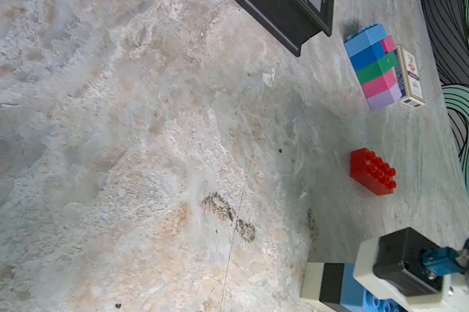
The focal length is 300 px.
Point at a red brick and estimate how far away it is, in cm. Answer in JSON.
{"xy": [373, 171], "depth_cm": 34.6}
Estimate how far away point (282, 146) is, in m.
0.29
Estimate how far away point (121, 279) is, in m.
0.18
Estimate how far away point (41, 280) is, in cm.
15.3
